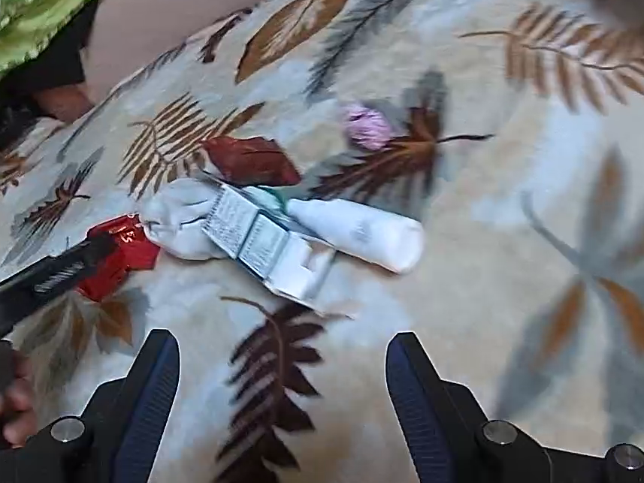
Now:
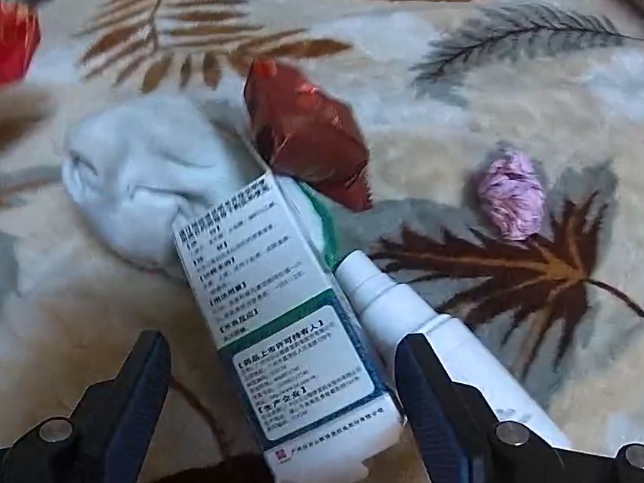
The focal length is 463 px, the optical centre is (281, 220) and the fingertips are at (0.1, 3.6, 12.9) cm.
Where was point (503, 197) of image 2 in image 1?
[357, 132]
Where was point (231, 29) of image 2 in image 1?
[200, 131]
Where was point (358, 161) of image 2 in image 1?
[278, 160]
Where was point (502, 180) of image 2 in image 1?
[353, 123]
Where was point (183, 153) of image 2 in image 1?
[193, 199]
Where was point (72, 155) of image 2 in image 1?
[146, 223]
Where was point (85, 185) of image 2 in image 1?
[157, 232]
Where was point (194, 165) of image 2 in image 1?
[200, 202]
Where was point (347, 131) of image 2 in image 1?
[262, 149]
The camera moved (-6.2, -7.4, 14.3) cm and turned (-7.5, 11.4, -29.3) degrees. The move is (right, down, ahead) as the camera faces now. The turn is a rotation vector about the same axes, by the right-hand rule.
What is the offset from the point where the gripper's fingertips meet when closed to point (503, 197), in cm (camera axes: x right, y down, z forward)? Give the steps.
Same point in image 1: (357, 132)
Lens distortion: too large to triangulate
Depth ≈ 17.0 cm
Right of the camera ≈ 8.9 cm
Down from the camera ≈ -0.9 cm
From the fingertips = (right, down, depth) - fingertips = (8.9, -0.9, 17.0) - (0.1, 3.6, 12.9) = (8.8, -4.5, 4.1) cm
If I closed now, would that point be between the fingertips? no
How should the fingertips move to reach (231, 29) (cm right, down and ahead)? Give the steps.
Same point in image 1: (200, 131)
Lens distortion: large, but it has little effect on this depth
With the camera's turn undone = (200, 131) rotated by (7.5, -11.4, 29.3) degrees = (175, 7)
Parallax in x = 175 - 231 = -56 px
Pixels from centre = 175 - 281 = -106 px
Depth = (focal length · move right - pixels from centre · move ahead) / parallax = (463 · (-6.2) - (-106) · 14.3) / (-56) = (-2870.6 - (-1515.8)) / (-56) = -1354.8 / (-56) = 24.2 cm
Right of the camera ≈ -2.8 cm
Down from the camera ≈ -10.7 cm
From the fingertips = (right, down, depth) - fingertips = (-2.8, -10.7, 24.2) - (0.1, 3.6, 12.9) = (-2.9, -14.3, 11.3) cm
If I closed now, would that point be between the fingertips? no
